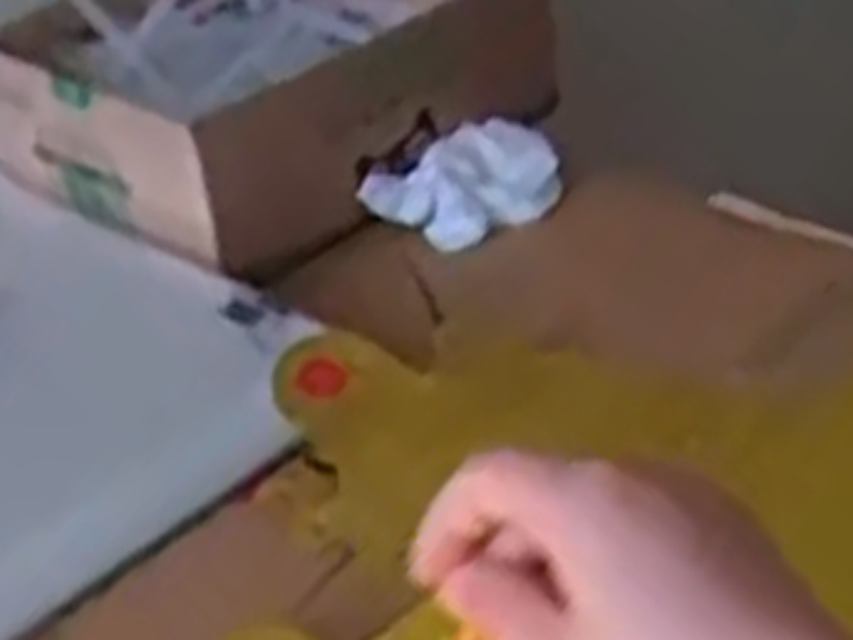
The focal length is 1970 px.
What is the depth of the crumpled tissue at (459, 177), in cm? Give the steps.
Opposite edges: (369, 212), (546, 138)
Actual span ≈ 7.0 cm
Span in pixels = √((546 - 369)² + (212 - 138)²) = 192 px
Depth = focal length · actual span / span in pixels = 1970 · 7.0 / 192 = 71.8 cm
